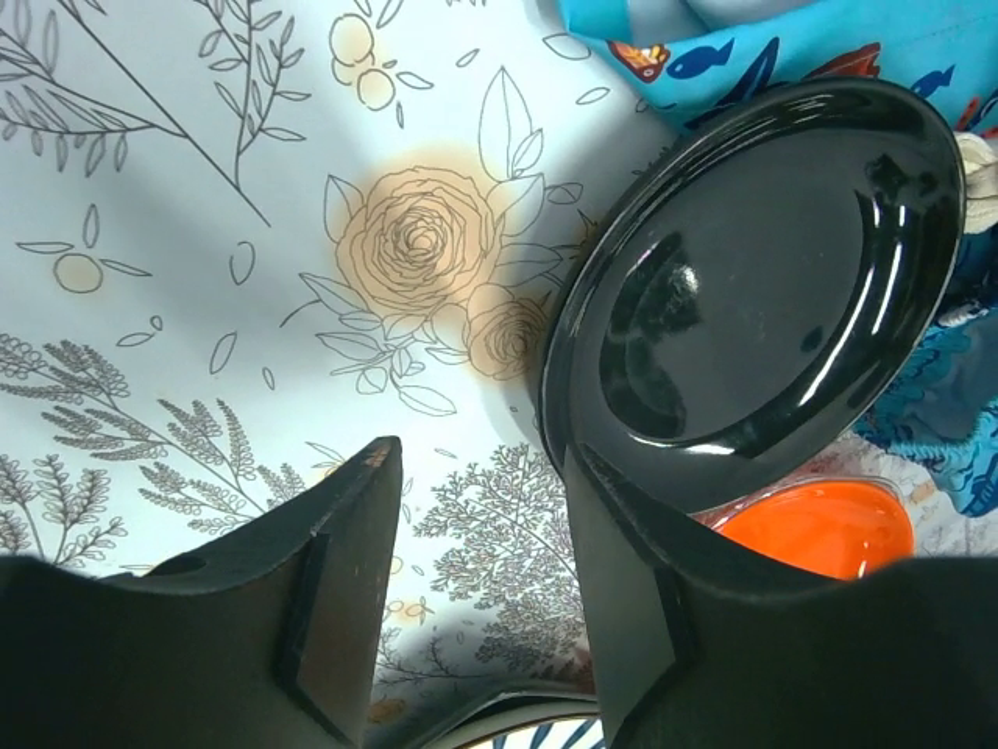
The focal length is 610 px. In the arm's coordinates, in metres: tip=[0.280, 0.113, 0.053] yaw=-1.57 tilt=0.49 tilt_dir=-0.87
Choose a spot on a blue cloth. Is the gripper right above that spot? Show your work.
Blue cloth: at (933, 47)
Where the gripper would land: (434, 376)
Error right in the picture ≈ 0.144 m
Error up in the picture ≈ 0.083 m
Picture right, in the arm's axes = (cos(yaw), sin(yaw)) = (cos(-1.57), sin(-1.57)) = (0.001, -1.000)
Picture up, in the arm's axes = (-sin(yaw), cos(yaw)) = (1.000, 0.001)
Move = error right × picture right + error up × picture up = 0.144 × (0.001, -1.000) + 0.083 × (1.000, 0.001) = (0.083, -0.144) m
New position = tip + move = (0.280, 0.113) + (0.083, -0.144) = (0.363, -0.031) m
Distance to move = √(0.083² + (-0.144)²) = 0.166 m
Lined up (within 0.02 m)? 0.166 ≥ 0.02, so no
